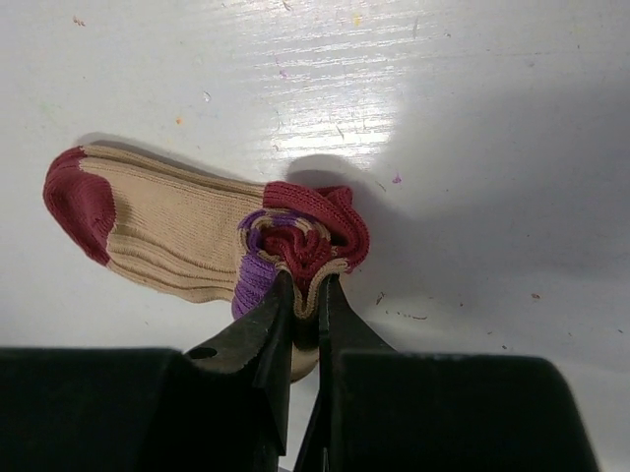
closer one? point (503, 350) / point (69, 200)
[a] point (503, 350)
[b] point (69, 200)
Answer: a
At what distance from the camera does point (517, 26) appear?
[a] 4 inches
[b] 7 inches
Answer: a
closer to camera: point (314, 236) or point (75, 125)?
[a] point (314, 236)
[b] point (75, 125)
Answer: a
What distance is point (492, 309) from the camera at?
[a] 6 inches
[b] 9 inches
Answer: a
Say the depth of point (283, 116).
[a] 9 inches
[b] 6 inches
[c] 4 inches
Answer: b
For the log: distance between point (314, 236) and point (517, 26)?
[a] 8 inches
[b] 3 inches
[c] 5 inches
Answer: b
